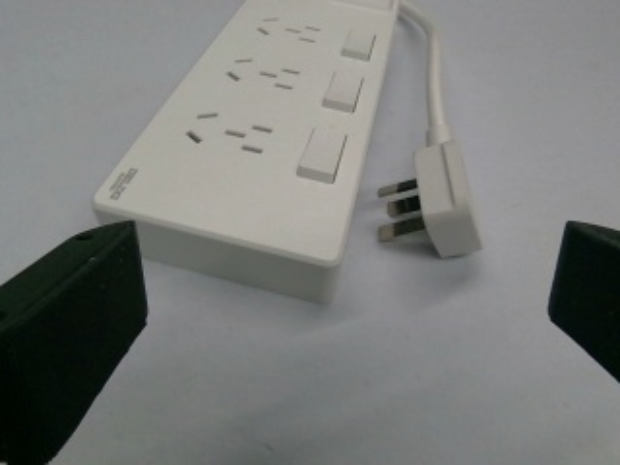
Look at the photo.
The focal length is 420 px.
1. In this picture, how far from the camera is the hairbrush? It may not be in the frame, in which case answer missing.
missing
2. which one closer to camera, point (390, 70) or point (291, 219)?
point (291, 219)
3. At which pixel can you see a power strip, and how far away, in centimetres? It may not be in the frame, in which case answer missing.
(248, 157), 15.7 cm
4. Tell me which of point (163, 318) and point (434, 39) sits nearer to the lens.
point (163, 318)
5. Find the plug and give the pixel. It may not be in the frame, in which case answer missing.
(436, 200)
